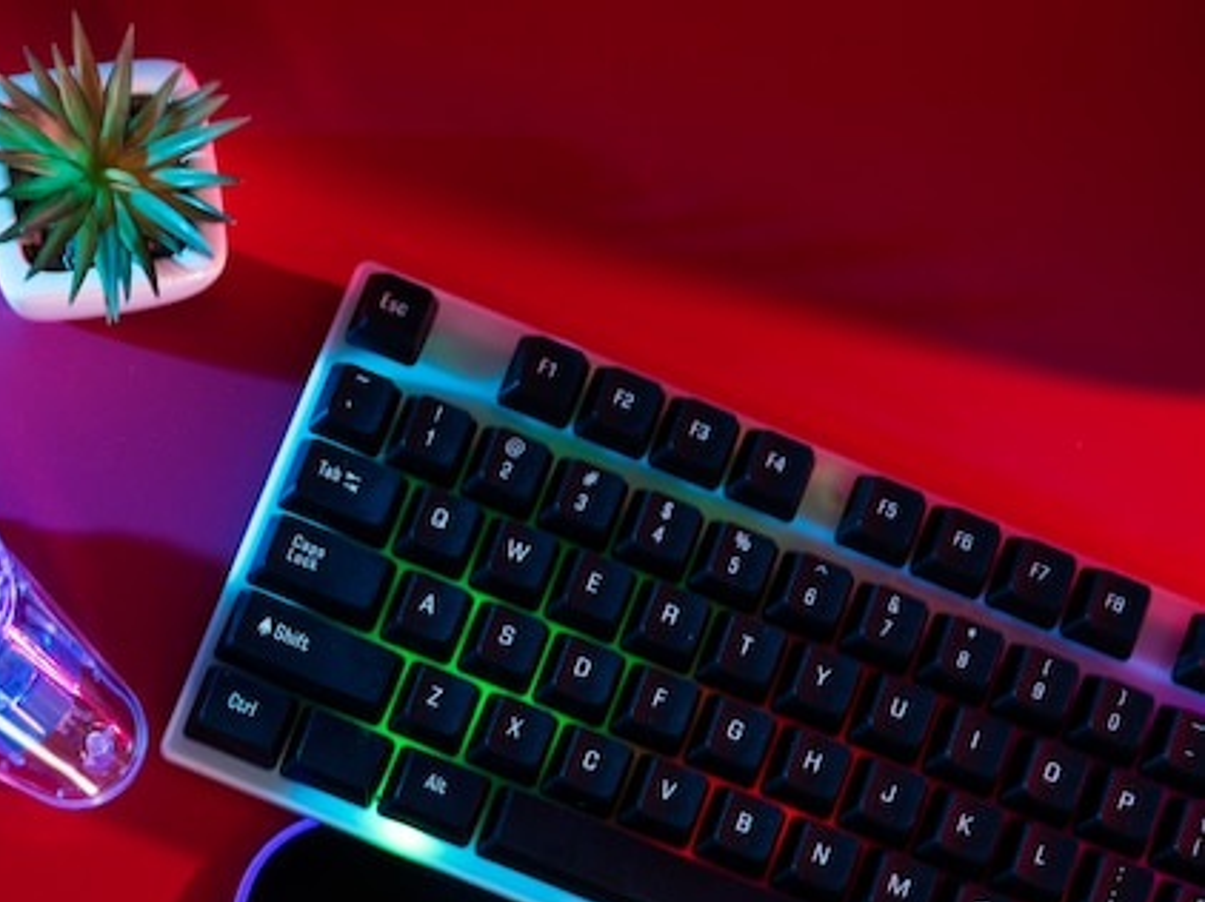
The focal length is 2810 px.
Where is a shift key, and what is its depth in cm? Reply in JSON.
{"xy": [309, 655], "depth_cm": 65.1}
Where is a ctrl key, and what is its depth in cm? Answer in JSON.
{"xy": [241, 715], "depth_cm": 65.0}
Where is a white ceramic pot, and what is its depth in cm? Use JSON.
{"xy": [92, 292], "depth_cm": 65.8}
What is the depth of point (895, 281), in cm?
71.4
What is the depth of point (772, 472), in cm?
66.8
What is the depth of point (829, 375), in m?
0.709
